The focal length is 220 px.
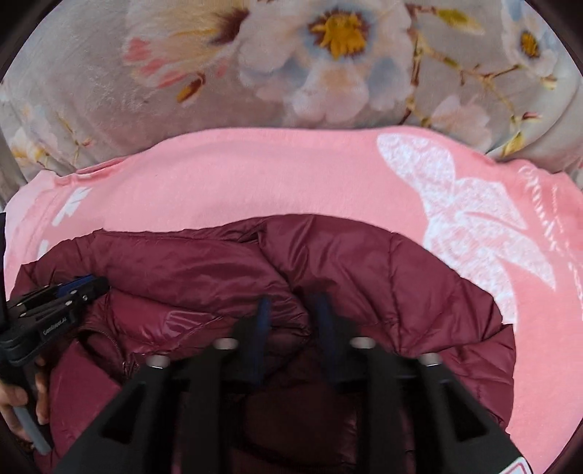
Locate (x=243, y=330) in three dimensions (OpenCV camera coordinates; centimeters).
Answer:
(-2.1, 3.6, 8.8)

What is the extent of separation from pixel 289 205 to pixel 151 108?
0.838 ft

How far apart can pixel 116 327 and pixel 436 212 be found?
0.958ft

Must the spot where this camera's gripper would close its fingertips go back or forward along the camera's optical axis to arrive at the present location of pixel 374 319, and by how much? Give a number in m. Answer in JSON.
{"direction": "back", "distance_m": 0.020}

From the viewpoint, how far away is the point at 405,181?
21.3 cm

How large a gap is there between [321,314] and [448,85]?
322 millimetres

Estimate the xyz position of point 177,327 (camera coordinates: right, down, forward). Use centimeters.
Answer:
(-7.6, 5.4, 12.7)

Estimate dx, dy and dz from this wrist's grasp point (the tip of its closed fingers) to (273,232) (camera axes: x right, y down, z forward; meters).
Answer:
(-0.013, -0.044, 0.009)

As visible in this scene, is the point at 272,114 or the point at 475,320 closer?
the point at 475,320

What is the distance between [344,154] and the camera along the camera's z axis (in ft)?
0.79

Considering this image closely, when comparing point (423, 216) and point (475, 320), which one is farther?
point (423, 216)

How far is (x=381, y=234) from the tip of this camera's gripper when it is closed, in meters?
0.07

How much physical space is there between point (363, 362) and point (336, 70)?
11.15 inches

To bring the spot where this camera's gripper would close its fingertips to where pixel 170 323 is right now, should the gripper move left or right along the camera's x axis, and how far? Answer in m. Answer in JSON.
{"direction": "left", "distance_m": 0.082}

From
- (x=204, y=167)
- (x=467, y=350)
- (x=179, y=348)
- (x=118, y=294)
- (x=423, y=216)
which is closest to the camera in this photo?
(x=467, y=350)

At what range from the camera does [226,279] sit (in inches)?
5.20

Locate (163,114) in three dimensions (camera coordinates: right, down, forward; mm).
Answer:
(-184, -185, 241)

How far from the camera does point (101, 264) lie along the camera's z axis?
0.15m

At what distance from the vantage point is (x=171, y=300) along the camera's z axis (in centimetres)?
13.3

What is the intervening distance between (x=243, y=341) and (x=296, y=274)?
0.180ft

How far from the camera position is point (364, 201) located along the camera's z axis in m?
0.19

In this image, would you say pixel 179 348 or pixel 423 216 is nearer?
pixel 179 348

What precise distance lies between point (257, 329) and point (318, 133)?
264mm

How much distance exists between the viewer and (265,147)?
244mm

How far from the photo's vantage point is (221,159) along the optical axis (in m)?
0.23

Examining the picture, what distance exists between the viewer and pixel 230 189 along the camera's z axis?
0.20 metres

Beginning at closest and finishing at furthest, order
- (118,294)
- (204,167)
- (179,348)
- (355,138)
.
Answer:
(179,348), (118,294), (204,167), (355,138)
